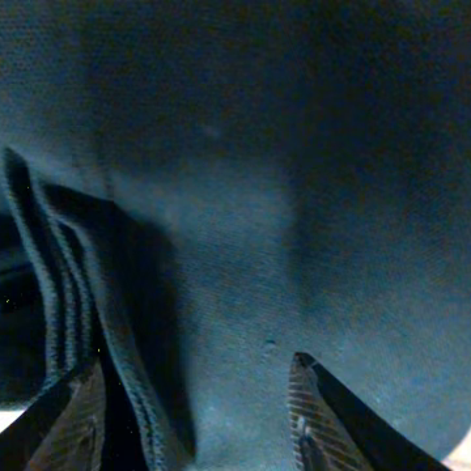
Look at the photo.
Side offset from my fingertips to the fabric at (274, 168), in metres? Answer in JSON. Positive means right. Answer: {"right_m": 0.022}
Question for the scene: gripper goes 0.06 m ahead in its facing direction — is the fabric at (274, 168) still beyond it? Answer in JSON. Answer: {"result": false}
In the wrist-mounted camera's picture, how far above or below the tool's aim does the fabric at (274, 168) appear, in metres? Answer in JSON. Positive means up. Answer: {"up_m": 0.039}
